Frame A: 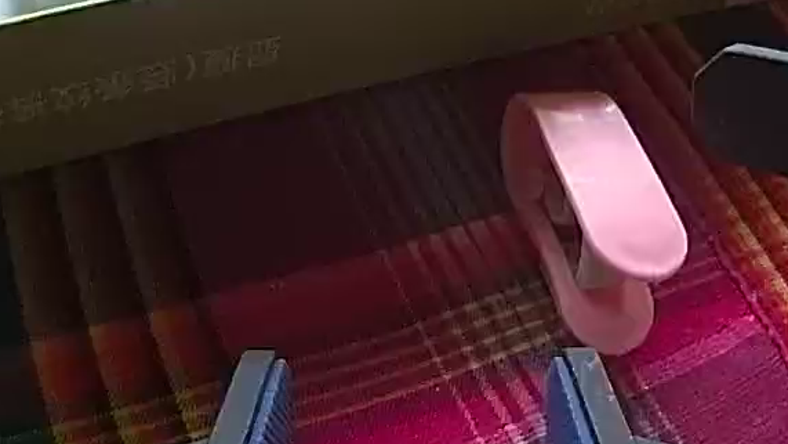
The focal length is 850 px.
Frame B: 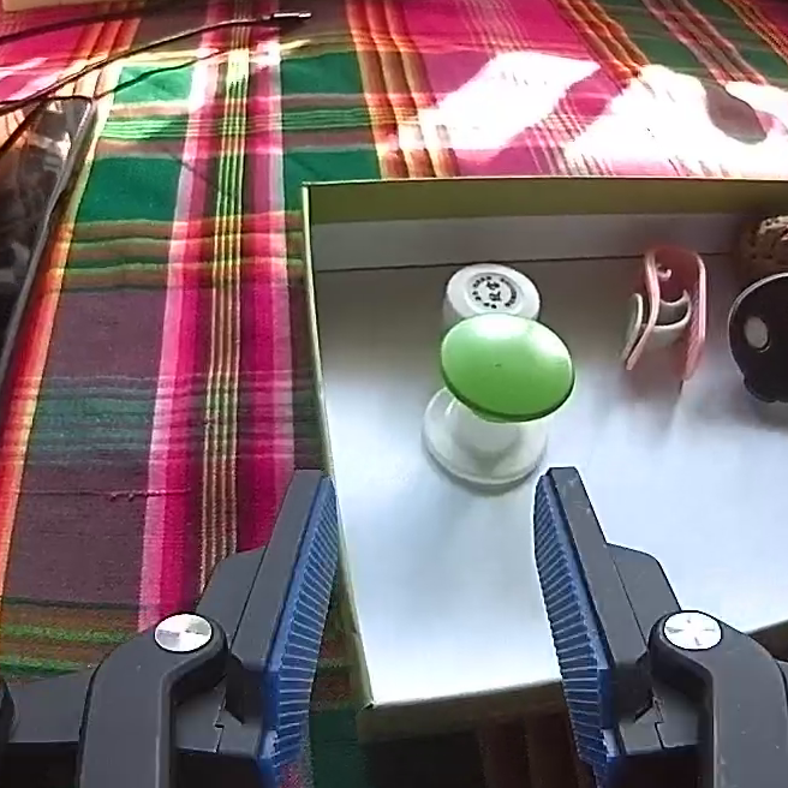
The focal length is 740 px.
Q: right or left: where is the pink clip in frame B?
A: right
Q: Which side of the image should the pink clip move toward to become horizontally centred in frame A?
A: left
